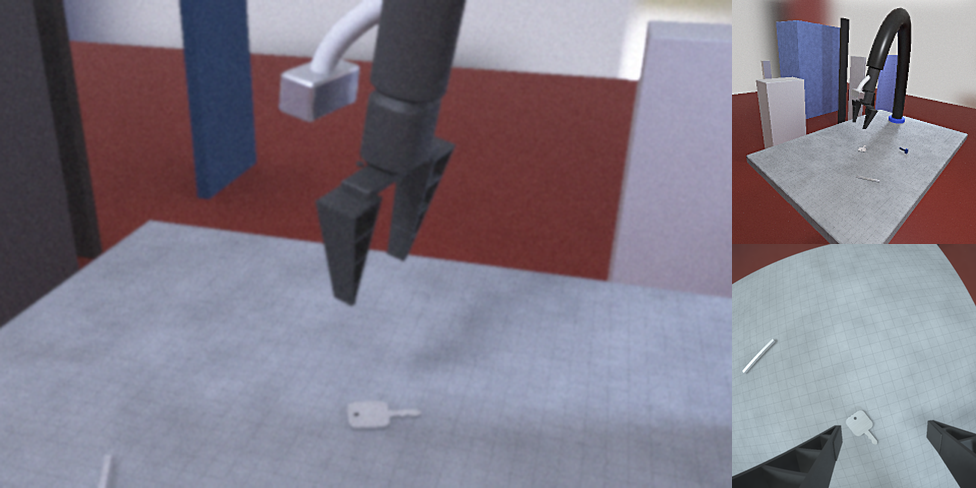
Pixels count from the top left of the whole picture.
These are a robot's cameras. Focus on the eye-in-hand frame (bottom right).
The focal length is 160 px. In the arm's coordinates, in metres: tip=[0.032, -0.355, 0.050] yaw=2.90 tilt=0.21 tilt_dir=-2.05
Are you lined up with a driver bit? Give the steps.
Driver bit: pixel (759, 356)
Spot straight below the gripper: (874, 414)
Offset right in the picture ≈ -0.166 m
Offset up in the picture ≈ 0.081 m
Picture right, in the arm's axes = (cos(yaw), sin(yaw)) = (cos(2.90), sin(2.90)) = (-0.971, 0.239)
Picture up, in the arm's axes = (-sin(yaw), cos(yaw)) = (-0.239, -0.971)
Move = offset right * picture right + offset up * picture up = -0.166 * (-0.971, 0.239) + 0.081 * (-0.239, -0.971) = (0.142, -0.118) m
New position = tip + move = (0.032, -0.355) + (0.142, -0.118) = (0.174, -0.473) m
Length of the move = sqrt(0.142^2 + (-0.118)^2) = 0.185 m
Lined up (within 0.02 m)? 0.185 >= 0.02, so no
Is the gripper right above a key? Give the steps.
Key: pixel (860, 425)
Spot straight below the gripper: (874, 414)
Offset right in the picture ≈ -0.018 m
Offset up in the picture ≈ -0.013 m
Picture right, in the arm's axes = (cos(yaw), sin(yaw)) = (cos(2.90), sin(2.90)) = (-0.971, 0.239)
Picture up, in the arm's axes = (-sin(yaw), cos(yaw)) = (-0.239, -0.971)
Move = offset right * picture right + offset up * picture up = -0.018 * (-0.971, 0.239) + (-0.013) * (-0.239, -0.971) = (0.021, 0.008) m
New position = tip + move = (0.032, -0.355) + (0.021, 0.008) = (0.053, -0.347) m
Length of the move = sqrt(0.021^2 + 0.008^2) = 0.022 m
Lined up (within 0.02 m)? 0.022 >= 0.02, so no
